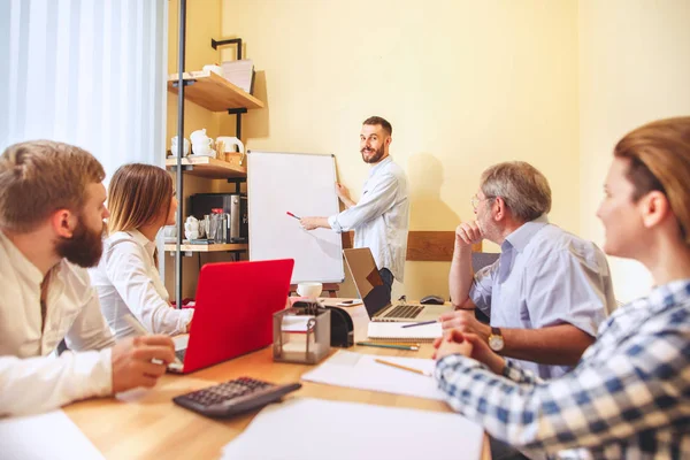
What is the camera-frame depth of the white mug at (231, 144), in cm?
318.0
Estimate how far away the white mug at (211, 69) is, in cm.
293.1
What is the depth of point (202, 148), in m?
2.869
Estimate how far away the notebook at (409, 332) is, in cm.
126.1
